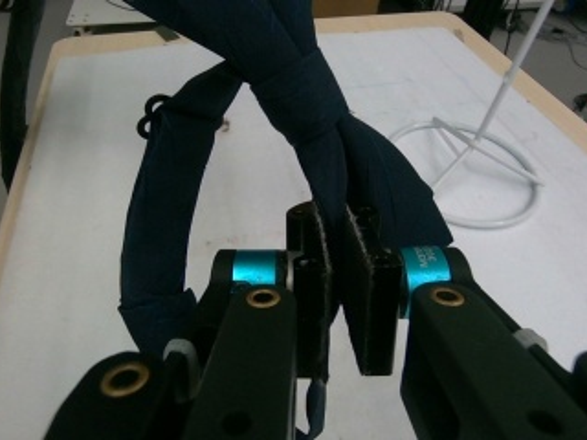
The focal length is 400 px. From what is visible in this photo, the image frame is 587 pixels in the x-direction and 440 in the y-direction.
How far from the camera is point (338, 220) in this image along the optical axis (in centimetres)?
9.4

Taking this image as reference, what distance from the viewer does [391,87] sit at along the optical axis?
0.45 meters

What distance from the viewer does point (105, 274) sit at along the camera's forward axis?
0.27 metres

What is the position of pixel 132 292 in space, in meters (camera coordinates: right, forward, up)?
(-0.036, 0.090, -0.016)

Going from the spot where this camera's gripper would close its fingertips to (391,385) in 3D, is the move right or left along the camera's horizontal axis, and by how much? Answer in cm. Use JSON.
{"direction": "right", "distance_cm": 5.0}

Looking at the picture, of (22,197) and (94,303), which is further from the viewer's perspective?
(22,197)

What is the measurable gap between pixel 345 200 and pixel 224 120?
12.71 inches

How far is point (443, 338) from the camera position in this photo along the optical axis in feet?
0.20

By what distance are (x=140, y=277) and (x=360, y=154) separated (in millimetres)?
57

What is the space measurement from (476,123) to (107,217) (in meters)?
0.36

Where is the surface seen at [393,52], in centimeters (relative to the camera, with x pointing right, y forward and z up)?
(12.7, 50.8, 21.4)

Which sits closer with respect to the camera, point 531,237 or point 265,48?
point 265,48

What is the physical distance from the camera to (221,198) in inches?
12.76

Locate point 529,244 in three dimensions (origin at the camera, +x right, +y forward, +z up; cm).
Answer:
(18.2, 30.8, -1.9)

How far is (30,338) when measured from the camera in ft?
0.79

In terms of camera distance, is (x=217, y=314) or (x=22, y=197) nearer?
(x=217, y=314)

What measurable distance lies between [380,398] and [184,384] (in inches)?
7.63

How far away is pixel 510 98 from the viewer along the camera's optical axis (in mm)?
447

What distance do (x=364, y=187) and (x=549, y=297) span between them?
0.831 feet

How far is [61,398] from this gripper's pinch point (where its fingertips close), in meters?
0.20

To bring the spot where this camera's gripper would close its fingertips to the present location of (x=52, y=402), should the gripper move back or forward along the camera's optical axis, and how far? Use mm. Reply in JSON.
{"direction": "forward", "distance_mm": 105}

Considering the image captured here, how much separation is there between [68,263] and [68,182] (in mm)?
87

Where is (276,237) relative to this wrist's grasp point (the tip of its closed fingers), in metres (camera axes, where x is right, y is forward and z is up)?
(-0.021, 0.188, -0.007)

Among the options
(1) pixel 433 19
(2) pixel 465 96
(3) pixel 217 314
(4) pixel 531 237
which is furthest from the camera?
(1) pixel 433 19

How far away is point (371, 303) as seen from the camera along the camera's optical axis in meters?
0.08

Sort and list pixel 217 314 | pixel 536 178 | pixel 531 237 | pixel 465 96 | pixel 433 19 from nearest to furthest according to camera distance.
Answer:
pixel 217 314
pixel 531 237
pixel 536 178
pixel 465 96
pixel 433 19

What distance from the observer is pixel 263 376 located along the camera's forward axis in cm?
5.3
